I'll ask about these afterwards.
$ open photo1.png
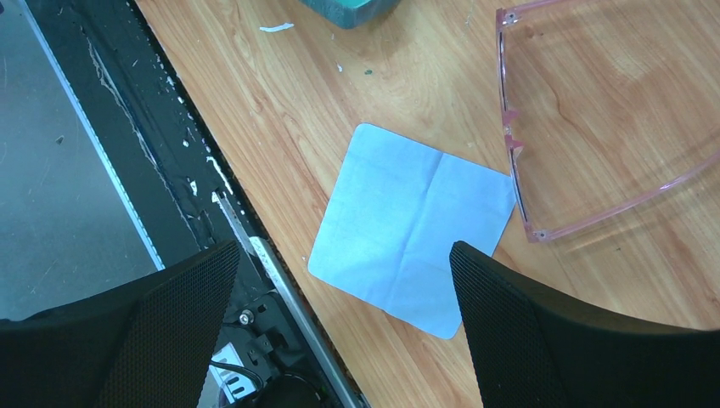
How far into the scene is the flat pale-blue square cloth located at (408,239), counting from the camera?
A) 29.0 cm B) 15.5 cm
A
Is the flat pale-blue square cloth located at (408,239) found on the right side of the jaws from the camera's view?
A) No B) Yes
B
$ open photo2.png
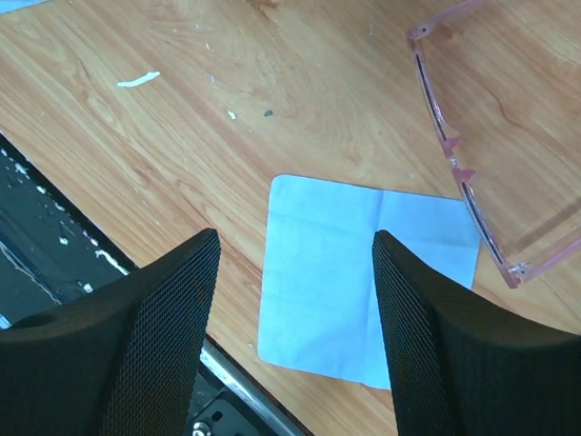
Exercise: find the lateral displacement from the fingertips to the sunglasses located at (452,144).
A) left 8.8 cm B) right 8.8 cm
B
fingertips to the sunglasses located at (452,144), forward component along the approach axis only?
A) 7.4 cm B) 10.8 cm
B
